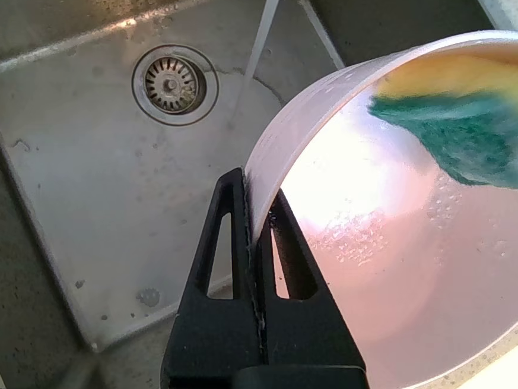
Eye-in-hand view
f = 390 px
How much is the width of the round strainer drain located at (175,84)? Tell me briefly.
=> 11.7 centimetres or so.
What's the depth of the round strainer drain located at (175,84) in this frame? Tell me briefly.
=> Close to 52.6 centimetres.
